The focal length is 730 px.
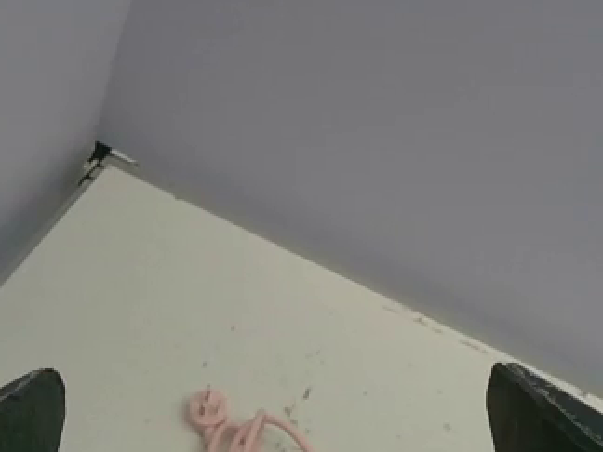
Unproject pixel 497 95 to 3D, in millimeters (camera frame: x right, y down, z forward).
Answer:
(207, -137, 764)

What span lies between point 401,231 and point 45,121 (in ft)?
1.37

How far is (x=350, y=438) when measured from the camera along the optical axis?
2.307ft

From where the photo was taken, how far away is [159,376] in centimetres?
67.1

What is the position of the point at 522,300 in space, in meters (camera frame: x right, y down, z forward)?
(0.274, 0.093, 0.891)

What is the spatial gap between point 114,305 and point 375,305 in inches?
12.33

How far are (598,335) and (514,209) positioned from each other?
0.694 ft

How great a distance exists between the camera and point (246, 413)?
67.8 cm

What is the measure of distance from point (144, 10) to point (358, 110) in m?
0.26

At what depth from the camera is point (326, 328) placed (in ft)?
2.65

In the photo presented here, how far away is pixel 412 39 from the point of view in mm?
754

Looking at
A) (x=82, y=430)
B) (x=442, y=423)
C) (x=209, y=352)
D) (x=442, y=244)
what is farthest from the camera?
(x=442, y=244)

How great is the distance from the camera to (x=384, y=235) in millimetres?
888

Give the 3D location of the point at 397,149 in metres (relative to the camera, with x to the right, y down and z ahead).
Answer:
(0.109, -0.086, 0.824)

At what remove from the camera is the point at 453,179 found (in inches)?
32.56

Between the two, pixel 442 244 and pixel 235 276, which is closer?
pixel 235 276

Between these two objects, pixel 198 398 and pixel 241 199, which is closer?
pixel 198 398

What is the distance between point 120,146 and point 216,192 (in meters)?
0.13

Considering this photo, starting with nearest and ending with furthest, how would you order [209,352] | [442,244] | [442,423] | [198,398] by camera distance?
[198,398]
[209,352]
[442,423]
[442,244]

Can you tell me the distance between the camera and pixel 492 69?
0.75 m

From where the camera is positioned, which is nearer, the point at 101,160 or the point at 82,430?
the point at 82,430

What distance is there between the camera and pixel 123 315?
71.0 centimetres

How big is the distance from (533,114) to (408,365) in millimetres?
306
